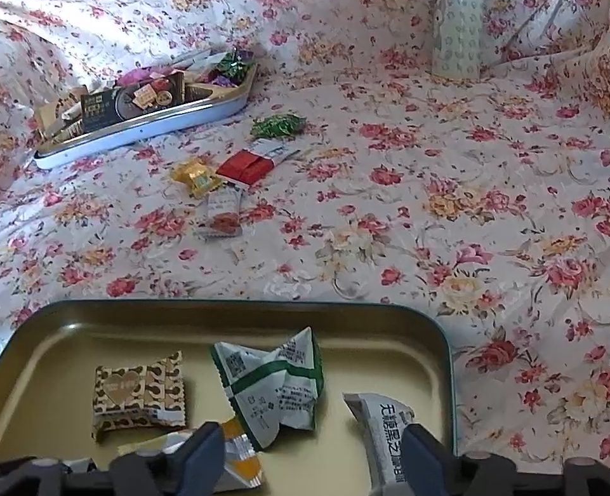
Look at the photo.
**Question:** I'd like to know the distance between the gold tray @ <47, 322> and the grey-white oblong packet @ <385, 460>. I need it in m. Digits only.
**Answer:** 0.27

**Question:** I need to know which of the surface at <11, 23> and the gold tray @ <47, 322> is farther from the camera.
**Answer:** surface at <11, 23>

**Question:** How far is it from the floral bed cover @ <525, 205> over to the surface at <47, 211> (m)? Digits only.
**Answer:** 0.48

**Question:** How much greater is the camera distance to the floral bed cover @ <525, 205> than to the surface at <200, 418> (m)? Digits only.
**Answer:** 0.07

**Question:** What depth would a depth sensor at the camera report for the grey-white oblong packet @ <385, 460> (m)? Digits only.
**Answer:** 0.21

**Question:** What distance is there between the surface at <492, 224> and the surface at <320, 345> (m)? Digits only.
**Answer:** 0.16

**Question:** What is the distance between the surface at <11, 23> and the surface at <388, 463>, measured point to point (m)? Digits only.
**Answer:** 0.78

